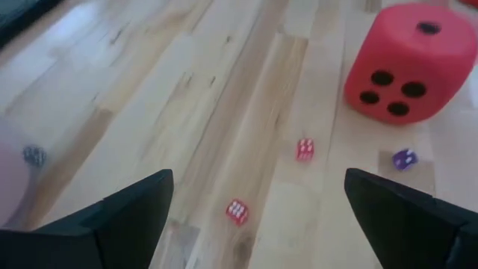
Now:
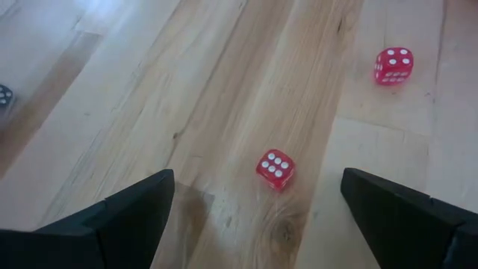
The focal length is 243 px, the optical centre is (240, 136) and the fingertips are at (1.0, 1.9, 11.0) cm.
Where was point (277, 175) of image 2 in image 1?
[237, 215]
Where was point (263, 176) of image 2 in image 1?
[229, 216]
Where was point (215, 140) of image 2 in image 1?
[200, 193]
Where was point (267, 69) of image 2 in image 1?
[233, 145]
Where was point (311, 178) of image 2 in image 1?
[257, 217]
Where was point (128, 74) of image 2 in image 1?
[138, 144]
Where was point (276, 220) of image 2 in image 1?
[237, 242]
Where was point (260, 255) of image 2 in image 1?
[227, 264]
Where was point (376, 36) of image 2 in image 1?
[298, 128]
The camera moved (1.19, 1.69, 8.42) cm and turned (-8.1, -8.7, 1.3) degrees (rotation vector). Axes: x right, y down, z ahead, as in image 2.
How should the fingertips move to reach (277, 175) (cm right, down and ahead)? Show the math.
In image 1: (237, 215)
Lens distortion: small
With the camera's turn undone = (237, 215) rotated by (8.1, 8.7, -1.3) degrees = (275, 179)
Parallax in y = 179 − 175 = 4 px, too small to triangulate
Depth ≈ 10.5 cm
Right of the camera = (x − centre x) × depth ÷ focal length = (277 − 240) × 10.5 ÷ 243 = 1.6 cm
Down from the camera = (y − centre y) × depth ÷ focal length = (175 − 136) × 10.5 ÷ 243 = 1.7 cm
From the fingertips = (right, down, depth) − fingertips = (1.6, 1.7, 10.5) − (1.0, 1.9, 11.0) = (0.6, -0.2, -0.5) cm
If I closed now, would that point be between the fingertips? yes
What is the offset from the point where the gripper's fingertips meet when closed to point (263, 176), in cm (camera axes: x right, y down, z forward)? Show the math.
In image 1: (229, 216)
Lens distortion: small
With the camera's turn undone = (229, 216) rotated by (8.1, 8.7, -1.3) degrees = (267, 179)
Parallax in x = 267 − 263 = 4 px, too small to triangulate
Depth ≈ 10.8 cm
Right of the camera = (x − centre x) × depth ÷ focal length = (263 − 240) × 10.8 ÷ 243 = 1.0 cm
Down from the camera = (y − centre y) × depth ÷ focal length = (176 − 136) × 10.8 ÷ 243 = 1.8 cm
From the fingertips = (right, down, depth) − fingertips = (1.0, 1.8, 10.8) − (1.0, 1.9, 11.0) = (0.0, -0.1, -0.2) cm
If I closed now, would that point be between the fingertips? yes
